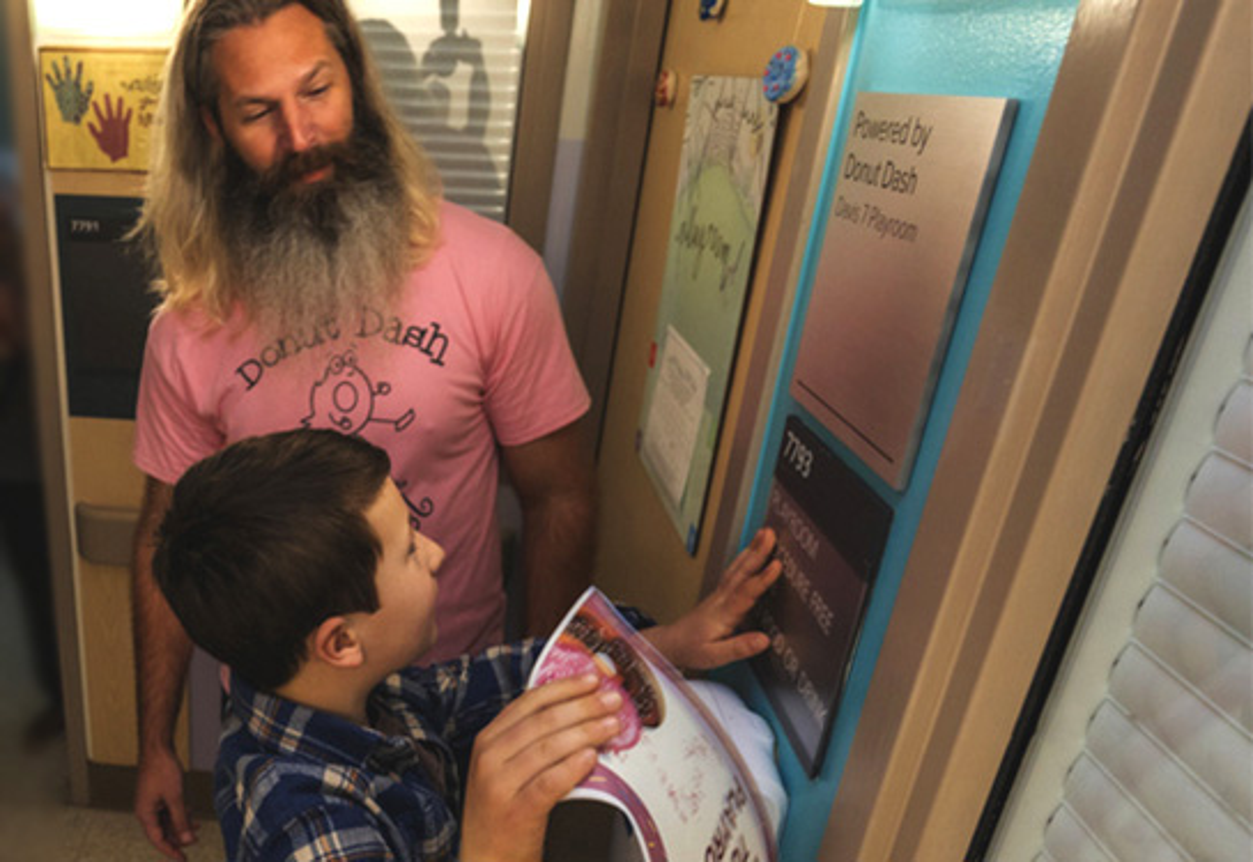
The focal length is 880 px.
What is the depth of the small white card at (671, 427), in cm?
139.7
